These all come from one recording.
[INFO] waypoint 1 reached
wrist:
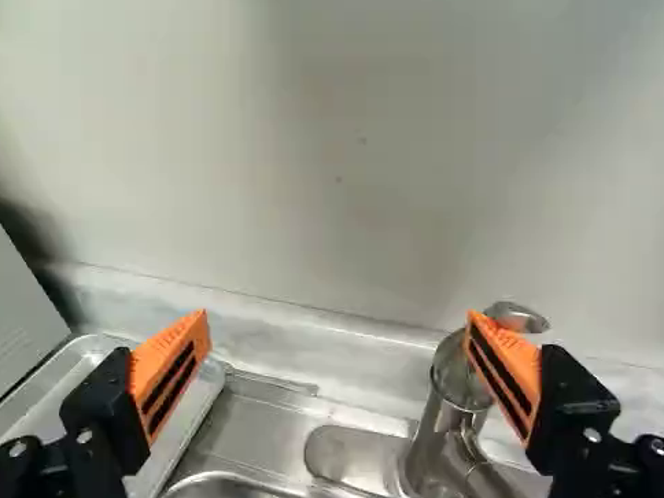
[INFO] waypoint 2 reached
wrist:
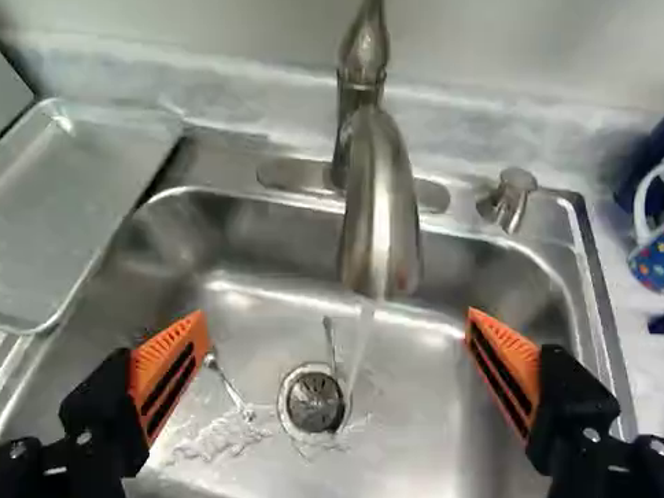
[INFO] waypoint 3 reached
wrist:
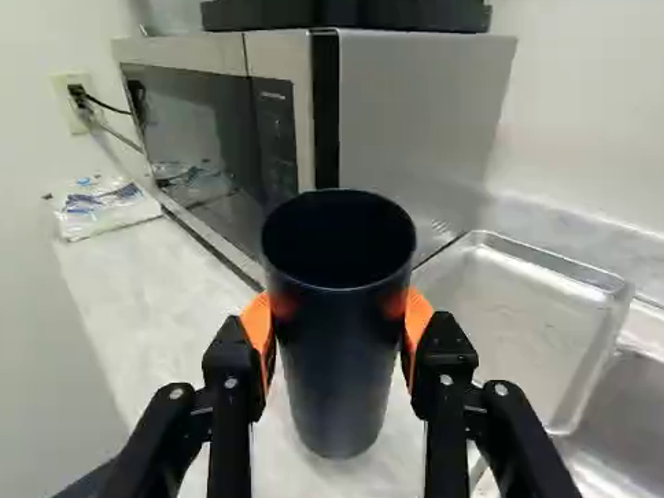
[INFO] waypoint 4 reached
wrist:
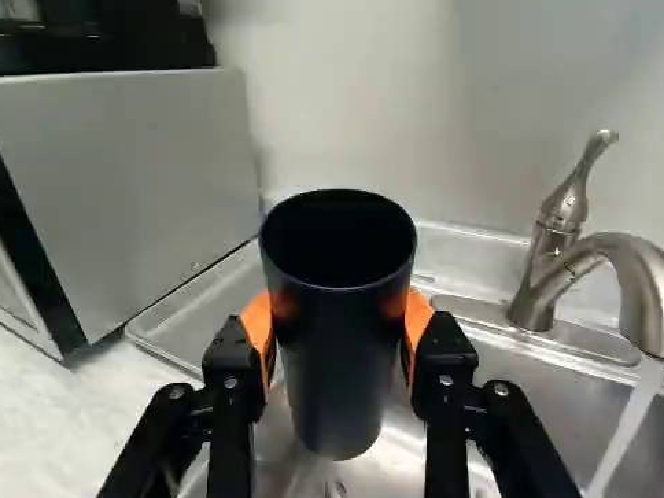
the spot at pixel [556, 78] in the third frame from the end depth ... 37.9 centimetres
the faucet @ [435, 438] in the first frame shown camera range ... 25.8 centimetres
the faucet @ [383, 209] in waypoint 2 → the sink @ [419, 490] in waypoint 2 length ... 45.4 centimetres
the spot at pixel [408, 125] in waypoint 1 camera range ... 25.5 centimetres
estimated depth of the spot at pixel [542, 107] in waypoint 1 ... 22.6 centimetres
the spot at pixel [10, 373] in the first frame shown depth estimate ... 38.1 centimetres
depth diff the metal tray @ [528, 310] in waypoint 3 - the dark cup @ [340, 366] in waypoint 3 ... 28.9 centimetres
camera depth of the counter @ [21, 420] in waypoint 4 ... 34.5 centimetres
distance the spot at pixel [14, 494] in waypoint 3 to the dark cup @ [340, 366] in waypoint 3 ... 127.7 centimetres
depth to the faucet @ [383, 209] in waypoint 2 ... 18.1 centimetres
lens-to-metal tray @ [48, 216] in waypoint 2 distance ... 41.2 centimetres
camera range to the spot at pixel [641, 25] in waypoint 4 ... 35.4 centimetres
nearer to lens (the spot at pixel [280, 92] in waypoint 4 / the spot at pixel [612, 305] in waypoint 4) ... the spot at pixel [612, 305] in waypoint 4
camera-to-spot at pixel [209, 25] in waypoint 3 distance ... 39.3 centimetres
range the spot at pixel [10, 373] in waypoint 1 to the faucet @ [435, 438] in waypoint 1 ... 47.4 centimetres
